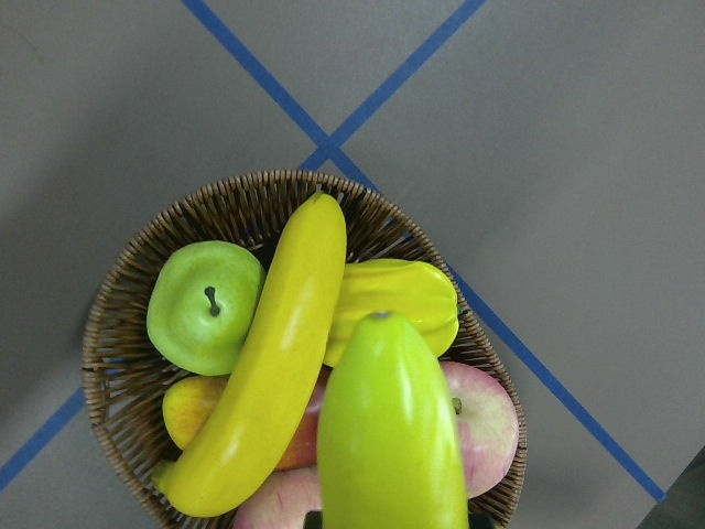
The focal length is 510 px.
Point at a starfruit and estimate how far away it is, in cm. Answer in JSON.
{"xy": [414, 289], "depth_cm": 29.0}
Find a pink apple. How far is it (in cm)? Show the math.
Position in the image: (488, 423)
Edges: (474, 367), (498, 481)
Size in the image = √((498 - 474)² + (481 - 367)²) = 116 px
Actual size ≈ 6.7 cm
Distance = focal length × actual size / size in the image = 510 × 6.7 / 116 = 29.5 cm
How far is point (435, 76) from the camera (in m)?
0.359
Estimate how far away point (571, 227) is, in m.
0.390
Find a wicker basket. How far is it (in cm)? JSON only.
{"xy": [246, 209], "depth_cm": 31.2}
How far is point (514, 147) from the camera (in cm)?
37.6
